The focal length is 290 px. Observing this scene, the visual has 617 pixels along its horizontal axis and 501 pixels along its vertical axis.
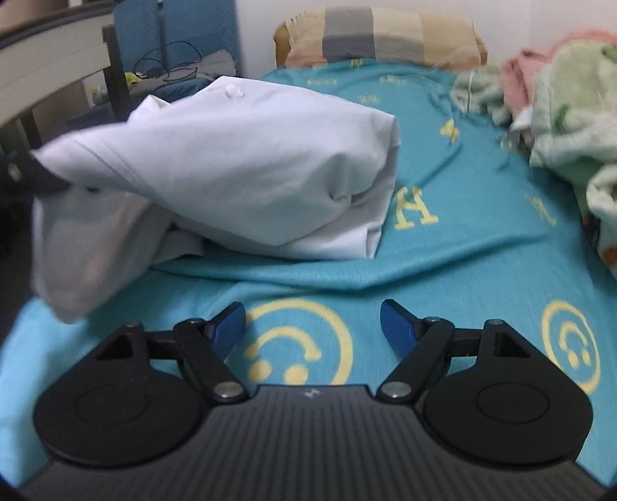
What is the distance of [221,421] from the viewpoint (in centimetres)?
4.6

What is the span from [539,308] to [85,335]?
33.0 centimetres

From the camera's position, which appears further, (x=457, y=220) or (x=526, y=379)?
(x=457, y=220)

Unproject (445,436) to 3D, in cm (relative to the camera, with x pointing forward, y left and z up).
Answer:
(4.0, -2.5, -3.7)

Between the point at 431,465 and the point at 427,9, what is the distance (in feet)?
4.342

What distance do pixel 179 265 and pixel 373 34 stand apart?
3.110 ft

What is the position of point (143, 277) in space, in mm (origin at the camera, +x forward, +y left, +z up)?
(192, 131, -29)

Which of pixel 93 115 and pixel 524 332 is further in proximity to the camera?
pixel 93 115

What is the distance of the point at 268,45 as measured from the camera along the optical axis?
3.443ft

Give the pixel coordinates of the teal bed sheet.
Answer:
[444,239]

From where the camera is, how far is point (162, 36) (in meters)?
0.959

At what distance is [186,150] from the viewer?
0.121 m

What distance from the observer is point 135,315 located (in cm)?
16.6

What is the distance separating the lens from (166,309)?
0.172m

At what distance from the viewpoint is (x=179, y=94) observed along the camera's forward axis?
82.3 centimetres

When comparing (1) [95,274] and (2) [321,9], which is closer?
(1) [95,274]

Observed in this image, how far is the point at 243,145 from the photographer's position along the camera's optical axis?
0.437ft

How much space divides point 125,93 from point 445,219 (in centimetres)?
84.6
